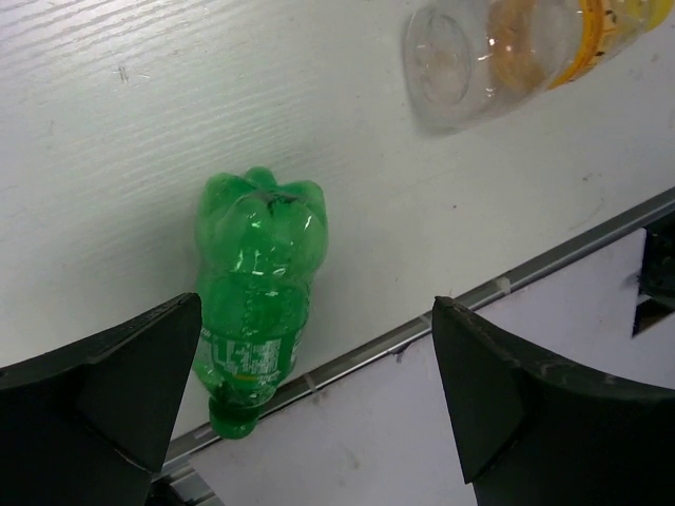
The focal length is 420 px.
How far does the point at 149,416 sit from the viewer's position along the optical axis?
0.110 meters

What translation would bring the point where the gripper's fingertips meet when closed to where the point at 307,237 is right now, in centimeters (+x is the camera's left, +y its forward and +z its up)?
(0.4, 3.1, 2.5)

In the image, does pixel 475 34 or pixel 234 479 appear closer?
pixel 475 34

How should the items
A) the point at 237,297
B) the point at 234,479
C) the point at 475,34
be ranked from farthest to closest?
the point at 234,479 > the point at 475,34 > the point at 237,297

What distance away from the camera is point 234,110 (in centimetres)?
20.6

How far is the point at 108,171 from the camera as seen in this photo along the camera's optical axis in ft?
0.649

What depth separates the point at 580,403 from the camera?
0.060 metres

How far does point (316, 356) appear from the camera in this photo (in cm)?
27.8

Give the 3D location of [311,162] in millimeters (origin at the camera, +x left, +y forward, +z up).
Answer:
(10, 228, 52)

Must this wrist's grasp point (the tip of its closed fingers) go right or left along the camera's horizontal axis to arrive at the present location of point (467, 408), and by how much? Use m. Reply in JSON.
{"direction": "right", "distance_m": 0.042}

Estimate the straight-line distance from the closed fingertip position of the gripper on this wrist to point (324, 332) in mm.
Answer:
127

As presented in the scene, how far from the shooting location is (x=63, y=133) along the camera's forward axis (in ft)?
0.612

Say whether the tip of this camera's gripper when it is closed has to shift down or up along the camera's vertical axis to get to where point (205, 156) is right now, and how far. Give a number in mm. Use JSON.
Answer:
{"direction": "up", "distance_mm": 68}

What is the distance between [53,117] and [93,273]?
0.252 ft

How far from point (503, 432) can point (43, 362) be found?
0.320 feet

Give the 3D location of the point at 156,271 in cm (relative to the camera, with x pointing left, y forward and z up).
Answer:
(9.3, 22.3, -0.8)

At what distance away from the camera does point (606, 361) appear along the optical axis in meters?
0.385

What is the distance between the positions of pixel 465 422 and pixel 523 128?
21.6 centimetres

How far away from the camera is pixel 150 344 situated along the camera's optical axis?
4.35 inches

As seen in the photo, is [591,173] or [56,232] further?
[591,173]

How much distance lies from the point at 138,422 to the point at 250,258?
84 mm

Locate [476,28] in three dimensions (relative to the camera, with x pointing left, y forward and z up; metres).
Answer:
(-0.082, 0.229, 0.128)

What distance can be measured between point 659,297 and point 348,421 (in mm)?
289

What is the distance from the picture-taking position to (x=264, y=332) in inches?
7.51

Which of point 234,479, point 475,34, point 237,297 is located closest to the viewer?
point 237,297

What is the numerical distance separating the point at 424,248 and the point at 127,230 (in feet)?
0.583

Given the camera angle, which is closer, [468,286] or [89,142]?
[89,142]
